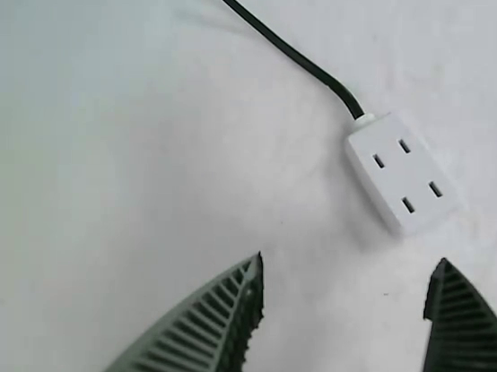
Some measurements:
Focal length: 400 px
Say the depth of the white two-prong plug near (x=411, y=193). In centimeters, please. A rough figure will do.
16 cm
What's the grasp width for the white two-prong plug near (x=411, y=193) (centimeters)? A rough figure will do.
3 cm
